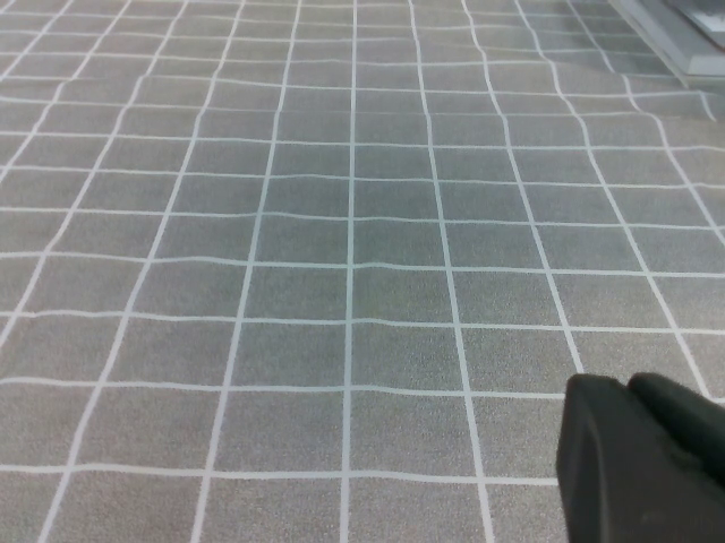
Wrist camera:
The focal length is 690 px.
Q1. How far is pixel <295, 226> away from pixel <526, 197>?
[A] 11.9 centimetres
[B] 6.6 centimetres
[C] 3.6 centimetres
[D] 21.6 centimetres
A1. [A]

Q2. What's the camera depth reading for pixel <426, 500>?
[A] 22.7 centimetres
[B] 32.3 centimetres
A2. [A]

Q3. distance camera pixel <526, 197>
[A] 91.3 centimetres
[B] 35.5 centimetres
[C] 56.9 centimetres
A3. [B]

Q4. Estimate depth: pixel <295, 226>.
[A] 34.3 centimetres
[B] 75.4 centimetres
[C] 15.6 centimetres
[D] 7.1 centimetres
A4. [A]

